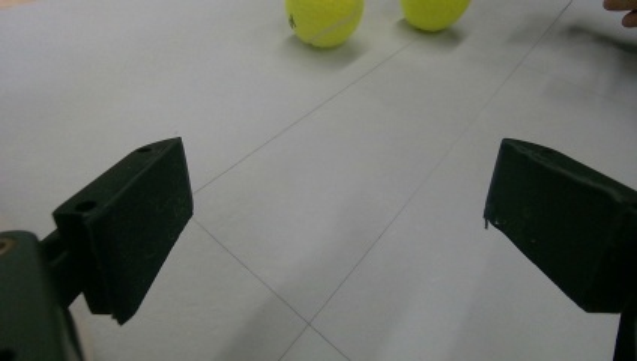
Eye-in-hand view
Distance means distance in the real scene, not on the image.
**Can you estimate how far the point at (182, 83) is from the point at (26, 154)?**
I'd say 4.1 inches.

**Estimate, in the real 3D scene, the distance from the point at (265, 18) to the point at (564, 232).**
Roughly 12.8 inches.

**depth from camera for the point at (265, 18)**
Close to 12.7 inches.

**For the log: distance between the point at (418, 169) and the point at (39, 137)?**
Around 9.1 inches.

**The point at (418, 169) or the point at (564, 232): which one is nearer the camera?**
The point at (564, 232) is closer.

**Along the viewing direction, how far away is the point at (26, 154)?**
Roughly 7.3 inches from the viewpoint.

